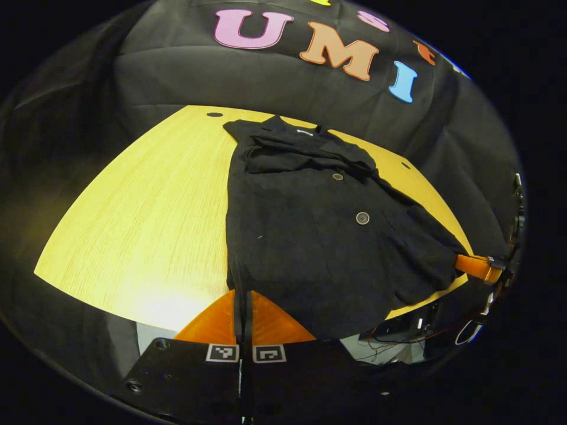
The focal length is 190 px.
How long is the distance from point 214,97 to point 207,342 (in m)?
0.831

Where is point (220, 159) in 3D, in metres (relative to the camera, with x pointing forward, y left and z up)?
(0.321, 0.115, 0.113)

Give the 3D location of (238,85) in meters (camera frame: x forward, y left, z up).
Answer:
(0.571, 0.143, 0.576)

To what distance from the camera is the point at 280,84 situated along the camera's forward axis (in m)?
0.593

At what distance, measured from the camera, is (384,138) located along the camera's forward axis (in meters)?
0.758

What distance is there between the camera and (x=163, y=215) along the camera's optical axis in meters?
0.198

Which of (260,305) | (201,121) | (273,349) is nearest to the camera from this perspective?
(273,349)

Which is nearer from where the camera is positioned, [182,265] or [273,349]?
[273,349]

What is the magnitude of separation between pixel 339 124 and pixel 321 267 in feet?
2.659

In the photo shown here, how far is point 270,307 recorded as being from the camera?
4.42 inches

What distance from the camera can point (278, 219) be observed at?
244 mm

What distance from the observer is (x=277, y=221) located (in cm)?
24.2

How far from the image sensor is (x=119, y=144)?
0.549 meters

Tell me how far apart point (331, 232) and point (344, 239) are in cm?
2.1

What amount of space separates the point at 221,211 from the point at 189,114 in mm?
501

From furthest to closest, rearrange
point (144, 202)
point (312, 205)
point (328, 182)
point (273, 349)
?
point (328, 182), point (312, 205), point (144, 202), point (273, 349)

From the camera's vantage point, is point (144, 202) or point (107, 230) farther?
point (144, 202)

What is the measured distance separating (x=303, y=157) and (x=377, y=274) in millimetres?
258

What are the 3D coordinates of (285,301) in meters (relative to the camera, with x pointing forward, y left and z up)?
(0.164, -0.006, -0.098)

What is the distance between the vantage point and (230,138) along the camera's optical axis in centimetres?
40.1

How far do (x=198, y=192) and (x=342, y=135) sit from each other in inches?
26.91

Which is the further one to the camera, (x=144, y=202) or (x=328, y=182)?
(x=328, y=182)

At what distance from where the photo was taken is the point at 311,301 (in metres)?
0.170
